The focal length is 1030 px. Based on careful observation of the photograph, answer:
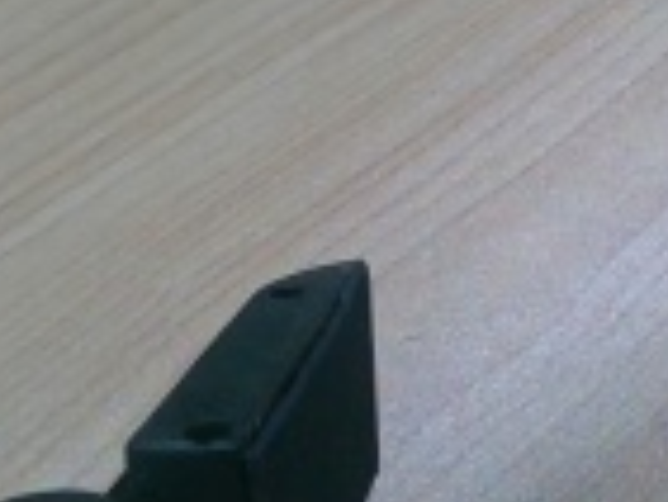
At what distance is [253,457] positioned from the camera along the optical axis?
0.232ft

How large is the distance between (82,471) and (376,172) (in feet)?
0.186

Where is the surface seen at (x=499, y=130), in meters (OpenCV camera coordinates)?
(0.025, -0.018, 0.155)

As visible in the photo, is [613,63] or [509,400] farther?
[613,63]

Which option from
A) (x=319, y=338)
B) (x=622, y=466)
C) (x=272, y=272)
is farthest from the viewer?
(x=272, y=272)

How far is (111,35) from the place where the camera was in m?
0.182

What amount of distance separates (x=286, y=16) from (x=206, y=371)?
10.7 centimetres

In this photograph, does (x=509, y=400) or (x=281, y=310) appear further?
(x=509, y=400)

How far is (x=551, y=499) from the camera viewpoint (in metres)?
0.120

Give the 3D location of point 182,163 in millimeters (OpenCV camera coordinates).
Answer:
(-22, -13, 162)

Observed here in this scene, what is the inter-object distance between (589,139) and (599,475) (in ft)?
0.176

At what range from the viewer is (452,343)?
0.444 feet

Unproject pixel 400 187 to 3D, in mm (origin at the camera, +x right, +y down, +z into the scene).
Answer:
(10, -9, 152)

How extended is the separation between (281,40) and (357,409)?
0.304 ft

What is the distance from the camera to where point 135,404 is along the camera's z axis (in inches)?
5.51

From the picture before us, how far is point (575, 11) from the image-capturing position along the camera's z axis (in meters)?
0.166

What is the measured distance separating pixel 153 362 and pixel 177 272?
1.4 centimetres

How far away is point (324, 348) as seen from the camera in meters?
0.086

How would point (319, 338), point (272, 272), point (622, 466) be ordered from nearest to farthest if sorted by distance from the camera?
point (319, 338) → point (622, 466) → point (272, 272)

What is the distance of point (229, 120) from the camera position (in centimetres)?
16.6

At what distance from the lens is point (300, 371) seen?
82 millimetres

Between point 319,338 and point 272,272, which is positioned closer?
point 319,338
